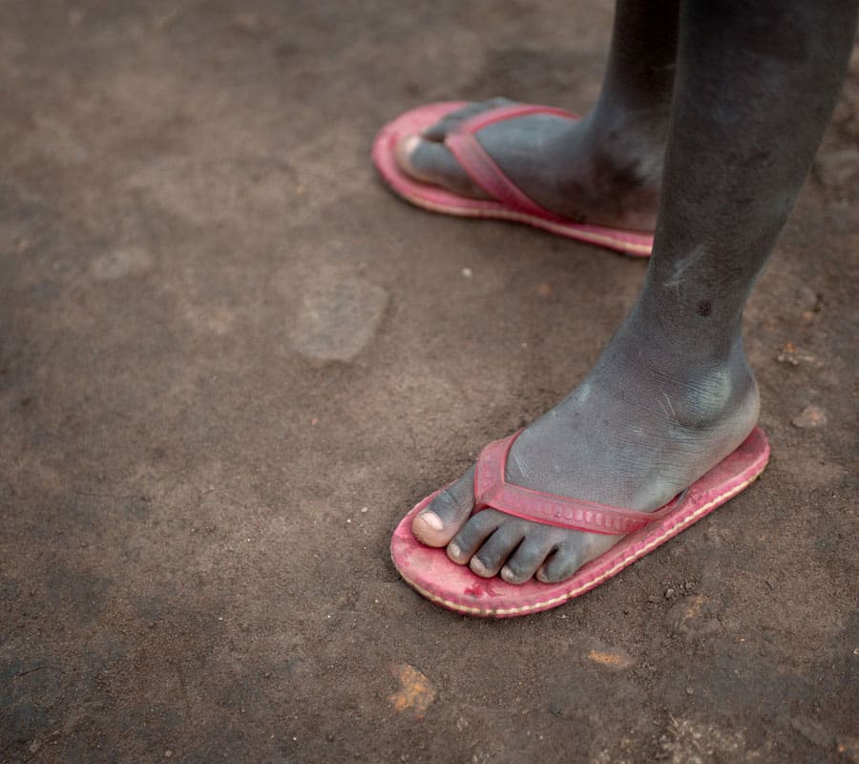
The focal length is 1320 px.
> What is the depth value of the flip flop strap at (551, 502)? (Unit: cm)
71.4 cm
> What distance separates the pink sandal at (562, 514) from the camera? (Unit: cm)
71.2 cm
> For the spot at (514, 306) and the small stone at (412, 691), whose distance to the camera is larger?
the spot at (514, 306)
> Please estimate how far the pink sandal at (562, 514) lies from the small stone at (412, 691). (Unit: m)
0.123 m
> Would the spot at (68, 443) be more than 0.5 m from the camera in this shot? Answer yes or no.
yes
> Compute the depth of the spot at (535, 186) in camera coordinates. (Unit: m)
0.905 m
